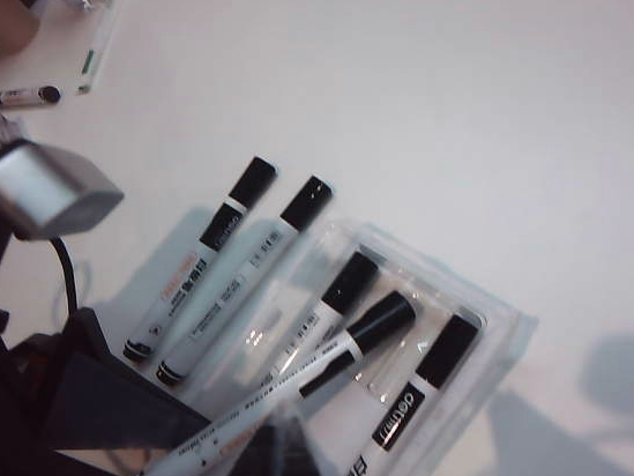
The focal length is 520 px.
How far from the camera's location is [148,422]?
9.25 inches

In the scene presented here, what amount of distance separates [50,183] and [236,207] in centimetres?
16.7

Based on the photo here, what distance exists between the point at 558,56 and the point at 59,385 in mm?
288

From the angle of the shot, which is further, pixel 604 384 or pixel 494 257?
pixel 494 257

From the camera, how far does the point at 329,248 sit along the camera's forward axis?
11.58 inches

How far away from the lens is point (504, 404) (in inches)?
8.72

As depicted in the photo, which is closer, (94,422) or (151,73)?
(94,422)

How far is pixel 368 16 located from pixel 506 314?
235 mm

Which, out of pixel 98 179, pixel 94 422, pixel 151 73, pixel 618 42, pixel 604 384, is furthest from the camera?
pixel 151 73

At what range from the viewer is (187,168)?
380mm

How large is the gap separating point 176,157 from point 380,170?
0.169 metres

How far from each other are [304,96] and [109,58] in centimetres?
24.5

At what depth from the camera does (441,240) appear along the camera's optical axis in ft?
0.866

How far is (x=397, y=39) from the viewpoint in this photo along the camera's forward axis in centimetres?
33.3

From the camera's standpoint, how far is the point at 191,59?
1.420ft

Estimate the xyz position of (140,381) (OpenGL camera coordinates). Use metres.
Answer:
(-0.078, -0.063, -0.236)

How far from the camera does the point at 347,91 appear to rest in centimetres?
33.6

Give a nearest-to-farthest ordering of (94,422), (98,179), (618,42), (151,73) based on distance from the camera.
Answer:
1. (98,179)
2. (94,422)
3. (618,42)
4. (151,73)

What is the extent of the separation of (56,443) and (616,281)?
0.808ft

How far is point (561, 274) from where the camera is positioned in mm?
231

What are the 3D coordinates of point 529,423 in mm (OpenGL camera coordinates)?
(86, -75, -214)

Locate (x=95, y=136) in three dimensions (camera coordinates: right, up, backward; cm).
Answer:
(-18.8, 8.6, -45.2)

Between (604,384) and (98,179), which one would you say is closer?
(98,179)
